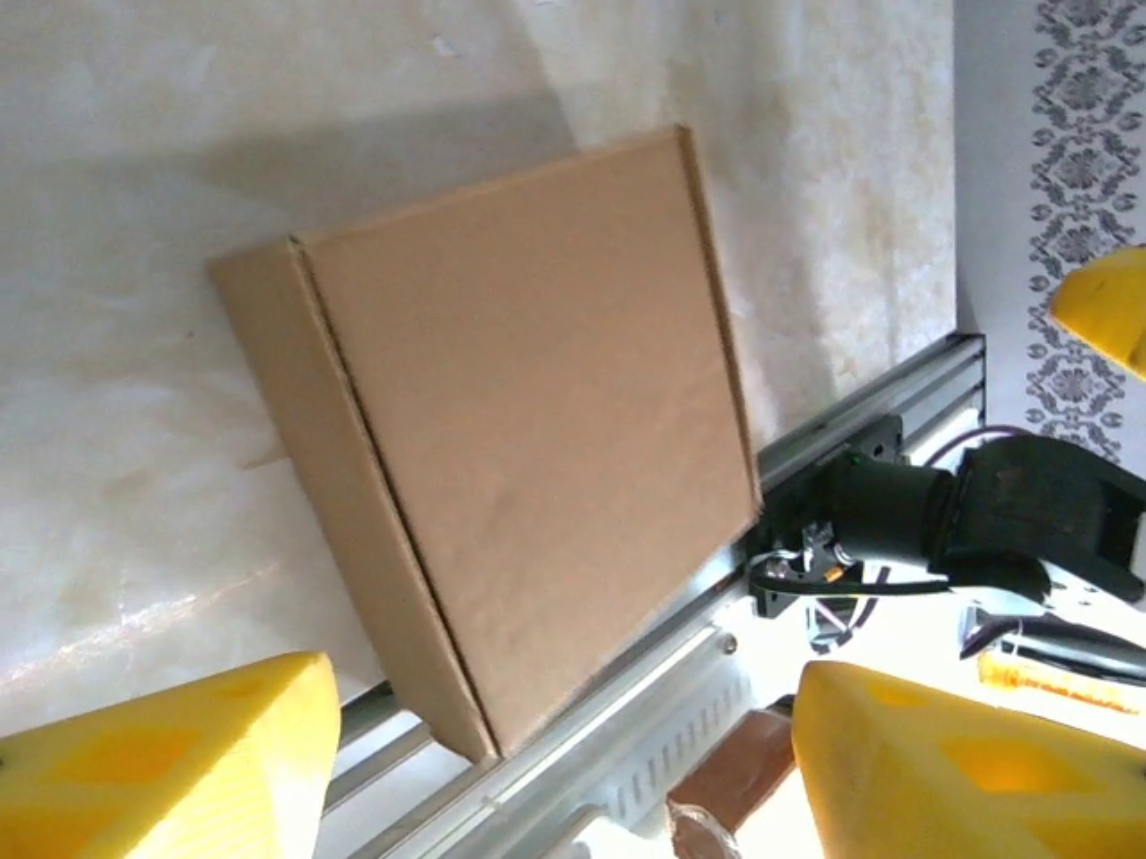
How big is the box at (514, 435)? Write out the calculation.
Physical size ≈ 15.2 cm
Endpoints: (447, 196), (584, 684)
Size in pixels = √((584 − 447)² + (684 − 196)²) = 507 px
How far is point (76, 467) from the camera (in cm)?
16.7
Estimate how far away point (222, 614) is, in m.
0.19
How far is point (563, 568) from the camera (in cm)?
21.4
